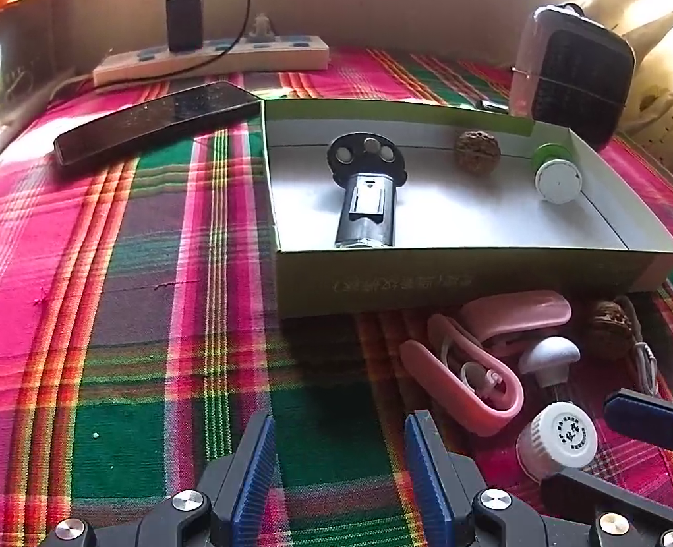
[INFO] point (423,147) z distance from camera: 0.28 metres
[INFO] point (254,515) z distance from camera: 0.08 metres
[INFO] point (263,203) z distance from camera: 0.22 metres
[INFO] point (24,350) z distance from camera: 0.14 metres
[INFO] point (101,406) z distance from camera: 0.13 metres
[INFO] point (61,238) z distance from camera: 0.19 metres
